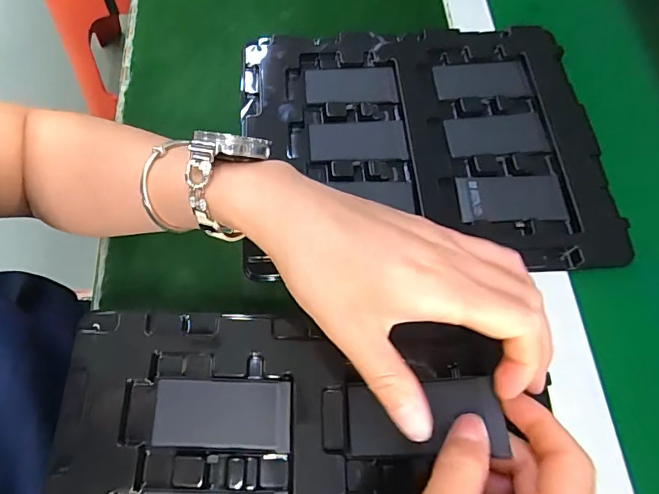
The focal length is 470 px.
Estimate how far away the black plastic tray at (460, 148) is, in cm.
37.3
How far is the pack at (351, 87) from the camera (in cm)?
39.9
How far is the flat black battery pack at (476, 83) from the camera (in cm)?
39.6
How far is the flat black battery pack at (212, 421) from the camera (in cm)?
26.5
